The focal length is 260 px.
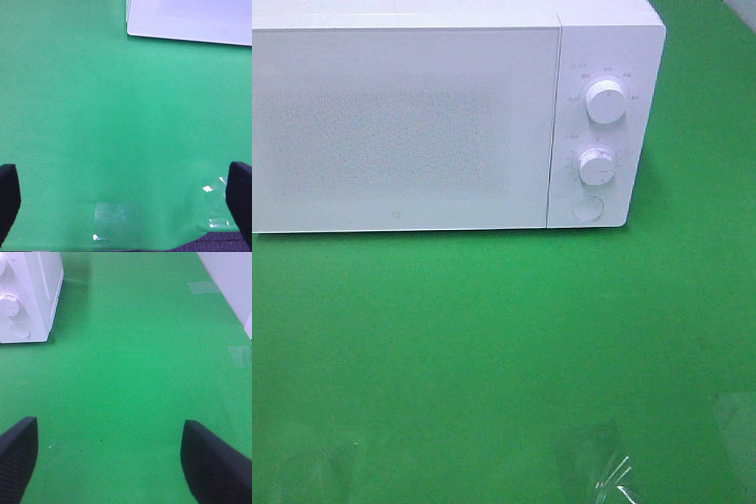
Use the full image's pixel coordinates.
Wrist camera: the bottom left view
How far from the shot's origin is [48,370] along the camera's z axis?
0.488 metres

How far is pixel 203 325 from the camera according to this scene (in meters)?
0.573

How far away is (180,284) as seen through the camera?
0.678 metres

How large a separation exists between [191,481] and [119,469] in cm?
26.8

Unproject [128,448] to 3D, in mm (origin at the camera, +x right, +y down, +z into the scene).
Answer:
(3, 102, 390)

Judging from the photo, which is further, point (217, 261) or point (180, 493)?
point (217, 261)

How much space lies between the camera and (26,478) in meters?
0.104

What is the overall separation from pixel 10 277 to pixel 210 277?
51.1 centimetres

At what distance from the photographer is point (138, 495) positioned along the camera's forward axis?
34.8 centimetres

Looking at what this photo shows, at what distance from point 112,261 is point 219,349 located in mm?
436

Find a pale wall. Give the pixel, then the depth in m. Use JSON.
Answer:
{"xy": [238, 278], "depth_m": 0.588}

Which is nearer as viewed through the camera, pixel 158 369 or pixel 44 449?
pixel 44 449

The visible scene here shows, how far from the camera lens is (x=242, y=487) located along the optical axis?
0.267 feet

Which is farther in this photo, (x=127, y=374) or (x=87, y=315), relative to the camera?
(x=87, y=315)

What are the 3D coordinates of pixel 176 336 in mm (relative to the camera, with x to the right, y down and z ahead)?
(105, -86, 549)

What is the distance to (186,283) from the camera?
68.4 cm

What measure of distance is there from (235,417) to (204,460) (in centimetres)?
35.2

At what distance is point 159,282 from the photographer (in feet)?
2.258
